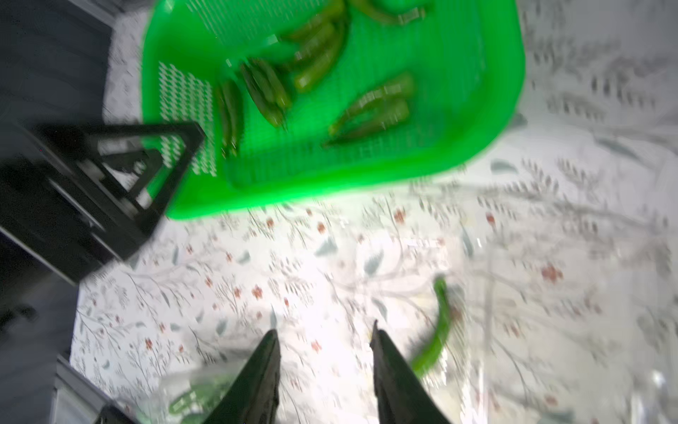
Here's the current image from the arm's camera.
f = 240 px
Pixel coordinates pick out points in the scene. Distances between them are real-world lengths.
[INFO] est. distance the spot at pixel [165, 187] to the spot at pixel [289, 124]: 21.4 cm
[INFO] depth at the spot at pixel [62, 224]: 11.6 cm
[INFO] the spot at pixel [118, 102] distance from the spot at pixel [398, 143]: 57.3 cm
